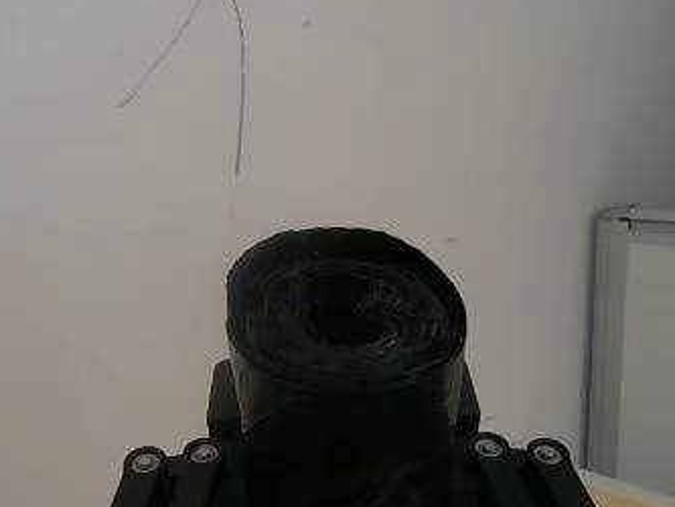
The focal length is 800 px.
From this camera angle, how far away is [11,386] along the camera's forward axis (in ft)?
1.21

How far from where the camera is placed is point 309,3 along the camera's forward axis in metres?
0.45

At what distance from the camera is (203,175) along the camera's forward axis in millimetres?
418

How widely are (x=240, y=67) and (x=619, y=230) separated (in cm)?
44.3

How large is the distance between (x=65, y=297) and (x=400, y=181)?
240mm

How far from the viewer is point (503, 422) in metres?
0.69

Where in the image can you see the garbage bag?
[347, 331]

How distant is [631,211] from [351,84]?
361mm

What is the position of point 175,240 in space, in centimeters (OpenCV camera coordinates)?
(-8.4, -0.7, 41.4)

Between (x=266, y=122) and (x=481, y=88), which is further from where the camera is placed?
(x=481, y=88)

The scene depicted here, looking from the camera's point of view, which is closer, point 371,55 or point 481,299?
point 371,55

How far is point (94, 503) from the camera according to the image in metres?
0.42

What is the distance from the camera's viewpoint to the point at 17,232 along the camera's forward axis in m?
0.35

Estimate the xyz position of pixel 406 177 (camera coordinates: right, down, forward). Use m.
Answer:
(0.046, -0.050, 0.536)

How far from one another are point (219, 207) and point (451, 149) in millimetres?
202

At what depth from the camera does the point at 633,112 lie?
0.77 m

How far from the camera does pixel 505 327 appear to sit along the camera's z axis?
2.199 ft

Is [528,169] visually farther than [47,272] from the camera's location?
Yes
